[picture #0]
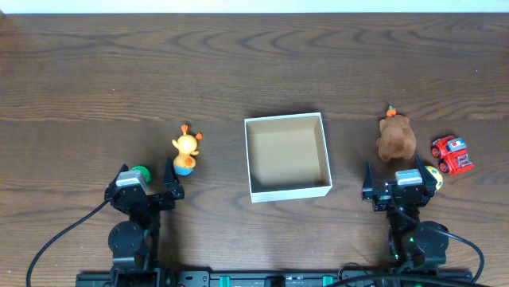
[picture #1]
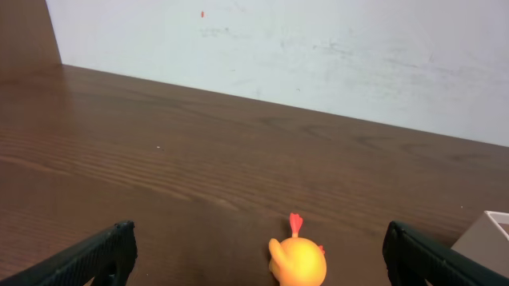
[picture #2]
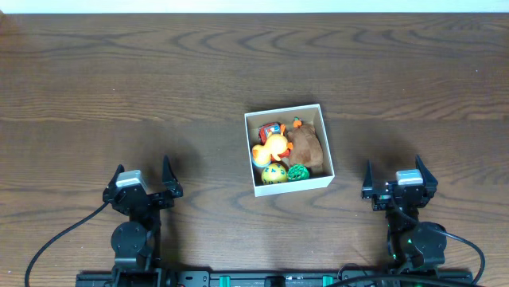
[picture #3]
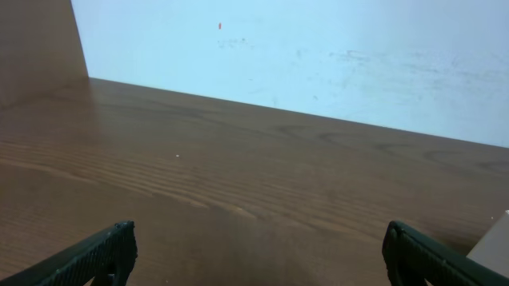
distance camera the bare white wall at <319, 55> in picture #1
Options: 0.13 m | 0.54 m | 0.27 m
0.54 m
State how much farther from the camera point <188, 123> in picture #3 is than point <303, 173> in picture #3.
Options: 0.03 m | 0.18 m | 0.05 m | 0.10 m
0.10 m
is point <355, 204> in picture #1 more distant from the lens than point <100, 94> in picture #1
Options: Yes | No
No
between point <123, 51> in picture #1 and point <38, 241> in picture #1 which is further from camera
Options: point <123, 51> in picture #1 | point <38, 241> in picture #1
point <123, 51> in picture #1
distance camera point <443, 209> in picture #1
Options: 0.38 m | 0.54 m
0.38 m
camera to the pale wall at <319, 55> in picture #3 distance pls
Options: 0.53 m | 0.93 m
0.53 m
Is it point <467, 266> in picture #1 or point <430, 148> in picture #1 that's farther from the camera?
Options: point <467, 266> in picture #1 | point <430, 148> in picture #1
point <430, 148> in picture #1
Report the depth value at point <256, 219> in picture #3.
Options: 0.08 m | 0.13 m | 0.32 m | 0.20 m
0.32 m
